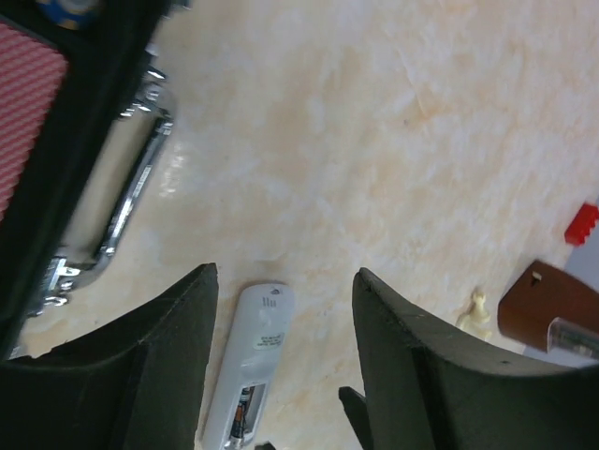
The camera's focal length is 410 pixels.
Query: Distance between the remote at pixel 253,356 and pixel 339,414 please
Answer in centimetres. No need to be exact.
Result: 19cm
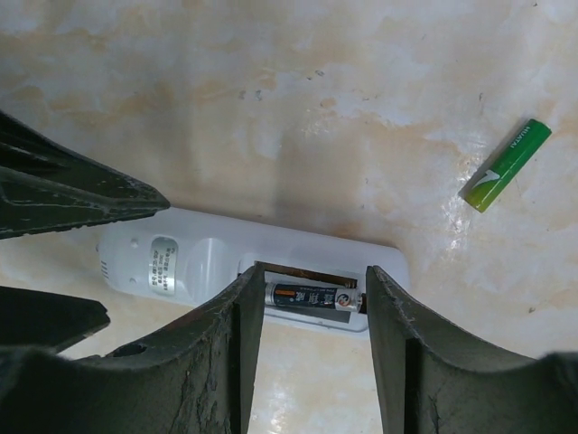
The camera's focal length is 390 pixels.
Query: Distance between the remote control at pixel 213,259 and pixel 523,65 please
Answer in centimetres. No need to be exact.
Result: 15cm
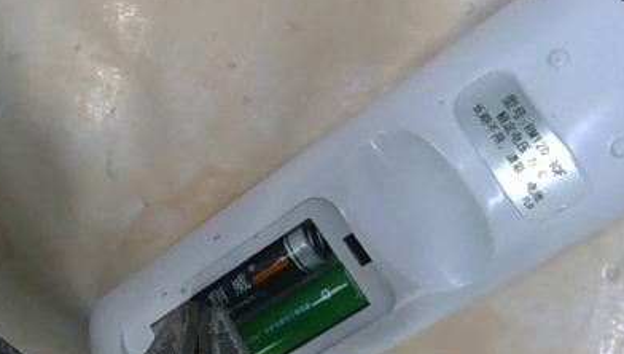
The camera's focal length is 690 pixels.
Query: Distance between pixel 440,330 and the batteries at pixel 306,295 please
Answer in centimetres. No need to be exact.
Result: 4cm
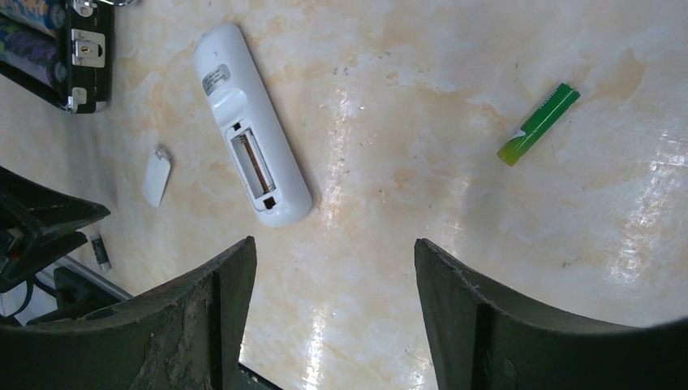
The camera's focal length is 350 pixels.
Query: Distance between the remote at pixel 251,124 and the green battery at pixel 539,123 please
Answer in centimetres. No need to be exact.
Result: 17cm
